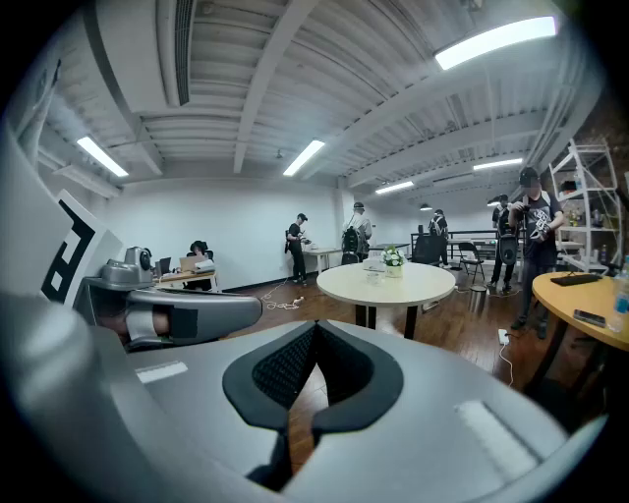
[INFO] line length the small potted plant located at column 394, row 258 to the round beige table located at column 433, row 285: 0.9 feet
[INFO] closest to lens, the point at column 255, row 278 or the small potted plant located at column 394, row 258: the small potted plant located at column 394, row 258
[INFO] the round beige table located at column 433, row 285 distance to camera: 2.2 feet
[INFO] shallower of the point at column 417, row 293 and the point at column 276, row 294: the point at column 417, row 293
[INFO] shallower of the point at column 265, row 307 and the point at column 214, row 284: the point at column 214, row 284
